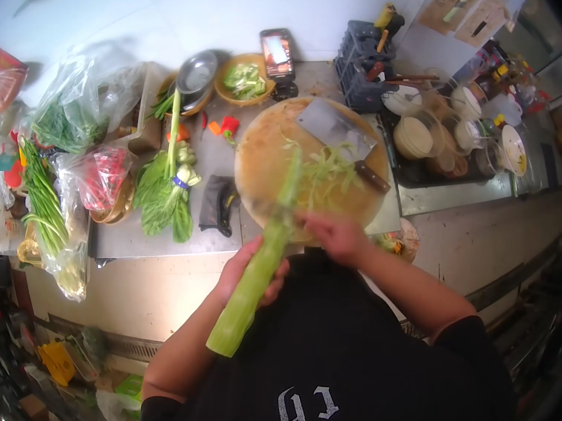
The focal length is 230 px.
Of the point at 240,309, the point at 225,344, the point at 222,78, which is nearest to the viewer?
the point at 225,344

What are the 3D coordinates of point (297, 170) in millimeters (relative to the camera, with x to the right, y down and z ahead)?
(33, -79, 443)

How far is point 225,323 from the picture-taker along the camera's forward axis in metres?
0.250

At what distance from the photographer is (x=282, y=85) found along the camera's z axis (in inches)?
25.40

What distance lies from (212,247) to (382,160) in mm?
537

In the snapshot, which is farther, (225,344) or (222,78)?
(222,78)

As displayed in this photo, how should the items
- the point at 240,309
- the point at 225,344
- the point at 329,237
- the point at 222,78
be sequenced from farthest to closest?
the point at 222,78, the point at 329,237, the point at 240,309, the point at 225,344

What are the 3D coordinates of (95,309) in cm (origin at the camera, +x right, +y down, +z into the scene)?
(-147.3, 80.3, 123.4)

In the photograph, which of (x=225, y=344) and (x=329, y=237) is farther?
(x=329, y=237)

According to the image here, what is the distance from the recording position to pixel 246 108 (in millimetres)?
636

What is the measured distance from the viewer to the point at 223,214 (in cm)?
58.7

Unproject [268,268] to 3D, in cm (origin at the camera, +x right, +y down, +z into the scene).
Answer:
(-1.7, 8.0, 30.8)

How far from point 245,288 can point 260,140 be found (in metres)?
0.437

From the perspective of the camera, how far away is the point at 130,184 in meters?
0.549

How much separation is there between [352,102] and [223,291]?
61.3 cm

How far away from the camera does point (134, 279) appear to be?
4.395 ft

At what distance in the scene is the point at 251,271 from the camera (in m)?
0.301

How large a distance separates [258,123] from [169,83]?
0.336 meters

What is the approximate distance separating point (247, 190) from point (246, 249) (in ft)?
0.962

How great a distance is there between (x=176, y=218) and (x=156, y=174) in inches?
5.36

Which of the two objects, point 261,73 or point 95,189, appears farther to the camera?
point 261,73

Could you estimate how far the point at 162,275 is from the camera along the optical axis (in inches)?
53.39

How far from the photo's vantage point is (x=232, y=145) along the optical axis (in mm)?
620
